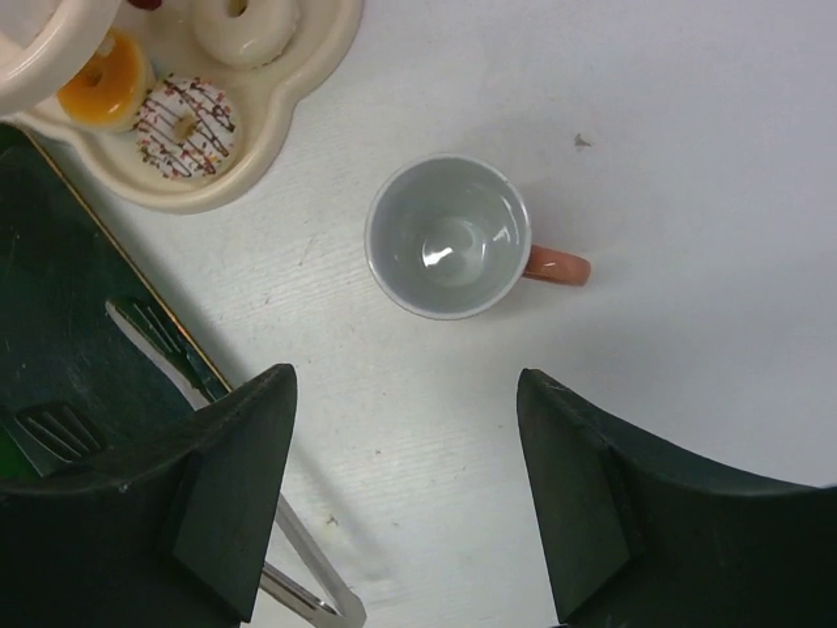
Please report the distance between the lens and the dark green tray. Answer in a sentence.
The range from the camera to the dark green tray is 38.0 centimetres.
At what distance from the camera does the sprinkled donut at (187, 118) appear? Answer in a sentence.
In this image, the depth of the sprinkled donut at (187, 118) is roughly 33.4 centimetres.
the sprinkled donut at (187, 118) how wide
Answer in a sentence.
To grasp the sprinkled donut at (187, 118), the gripper must open about 6.6 centimetres.
